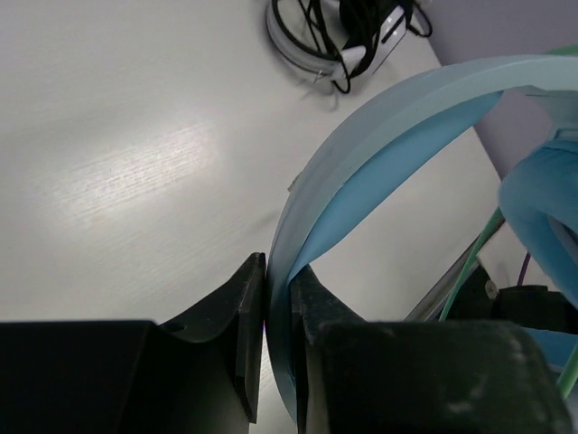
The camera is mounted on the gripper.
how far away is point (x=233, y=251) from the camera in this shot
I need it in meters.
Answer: Point (x=233, y=251) appears at a camera distance of 0.357 meters.
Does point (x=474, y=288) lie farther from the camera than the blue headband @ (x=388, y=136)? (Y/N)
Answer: Y.
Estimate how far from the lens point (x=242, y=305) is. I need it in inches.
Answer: Seen from the camera, point (x=242, y=305) lies at a depth of 3.6 inches.
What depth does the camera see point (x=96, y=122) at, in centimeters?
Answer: The camera sees point (x=96, y=122) at a depth of 31.7 centimeters.
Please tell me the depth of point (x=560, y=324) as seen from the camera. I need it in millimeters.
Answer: The distance between the lens and point (x=560, y=324) is 380 millimeters.
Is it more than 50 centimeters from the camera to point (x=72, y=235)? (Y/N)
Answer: N.
